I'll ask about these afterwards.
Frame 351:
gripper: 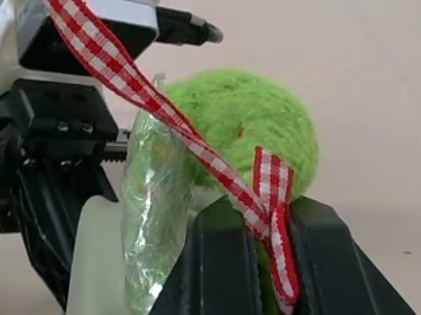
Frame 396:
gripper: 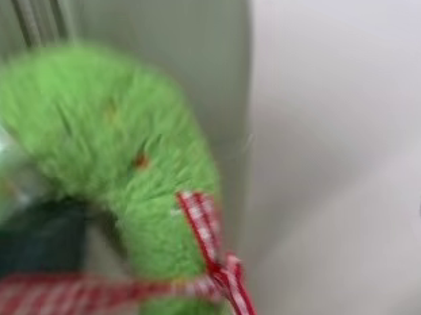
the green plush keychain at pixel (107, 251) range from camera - 4 inches
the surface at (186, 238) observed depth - 4 inches
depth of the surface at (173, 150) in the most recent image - 4 inches
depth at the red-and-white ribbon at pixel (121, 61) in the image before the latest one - 4 inches
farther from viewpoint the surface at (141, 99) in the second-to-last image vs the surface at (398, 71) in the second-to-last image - The surface at (398, 71) in the second-to-last image
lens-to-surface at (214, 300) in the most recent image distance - 4 inches
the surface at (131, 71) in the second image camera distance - 4 inches
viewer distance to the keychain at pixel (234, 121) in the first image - 4 inches
